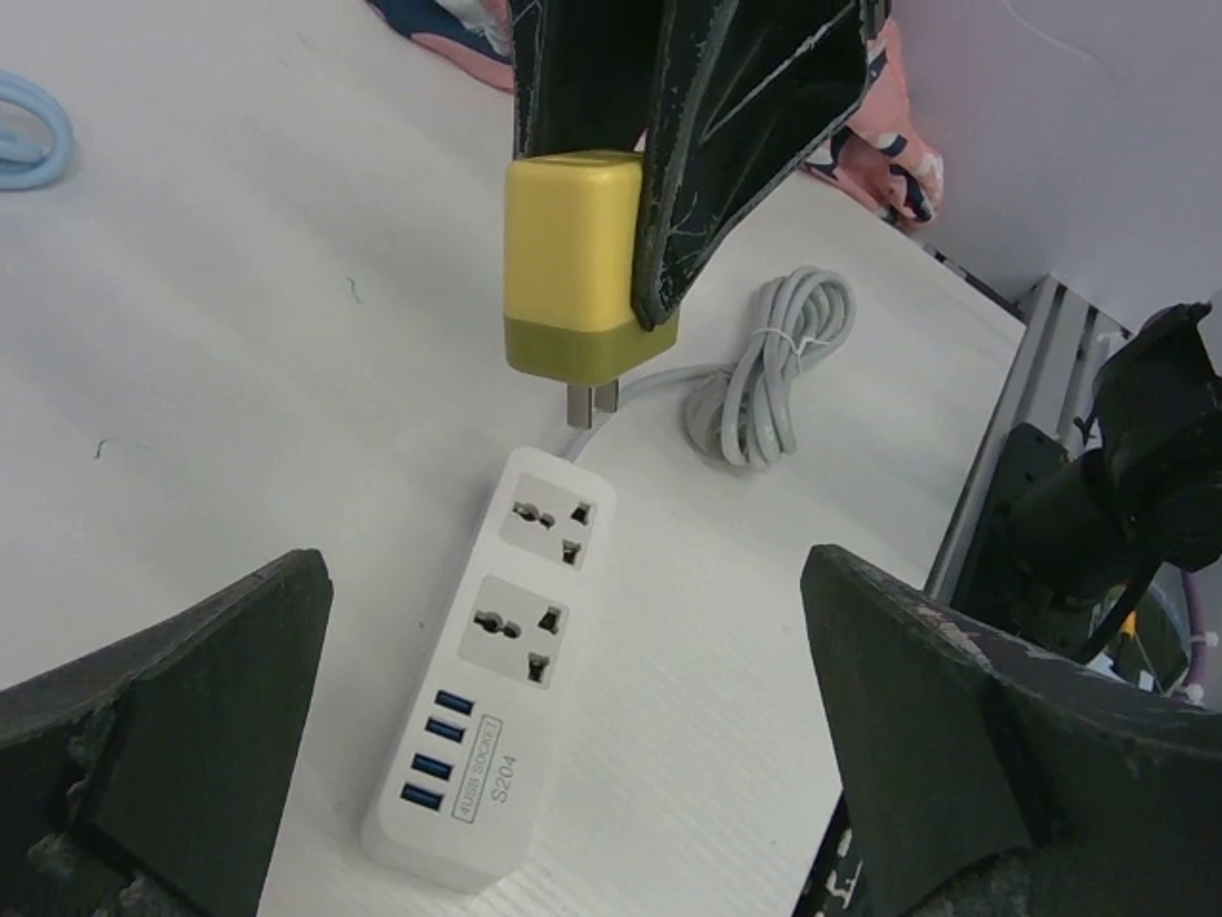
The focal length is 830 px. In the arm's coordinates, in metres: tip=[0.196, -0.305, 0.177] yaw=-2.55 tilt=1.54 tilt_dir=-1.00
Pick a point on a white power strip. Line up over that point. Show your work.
White power strip: pixel (447, 826)
Where the gripper would land: (426, 780)
Gap right in the picture ≈ 0.008 m
Gap up in the picture ≈ -0.013 m
Picture right, in the arm's axes = (cos(yaw), sin(yaw)) = (cos(-2.55), sin(-2.55)) = (-0.830, -0.558)
Picture up, in the arm's axes = (-sin(yaw), cos(yaw)) = (0.558, -0.830)
Move = gap right × picture right + gap up × picture up = 0.008 × (-0.830, -0.558) + (-0.013) × (0.558, -0.830) = (-0.014, 0.006) m
New position = tip + move = (0.196, -0.305) + (-0.014, 0.006) = (0.182, -0.299) m
Distance to move = √((-0.014)² + 0.006²) = 0.015 m
Lined up already (within 0.02 m)? 0.015 < 0.02, so yes
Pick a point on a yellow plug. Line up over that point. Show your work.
Yellow plug: pixel (577, 339)
Where the gripper would land: (426, 780)
Gap right in the picture ≈ -0.001 m
Gap up in the picture ≈ 0.047 m
Picture right, in the arm's axes = (cos(yaw), sin(yaw)) = (cos(-2.55), sin(-2.55)) = (-0.830, -0.558)
Picture up, in the arm's axes = (-sin(yaw), cos(yaw)) = (0.558, -0.830)
Move = gap right × picture right + gap up × picture up = -0.001 × (-0.830, -0.558) + 0.047 × (0.558, -0.830) = (0.027, -0.038) m
New position = tip + move = (0.196, -0.305) + (0.027, -0.038) = (0.223, -0.343) m
Distance to move = √(0.027² + (-0.038)²) = 0.047 m
Lined up already (within 0.02 m)? 0.047 ≥ 0.02, so no
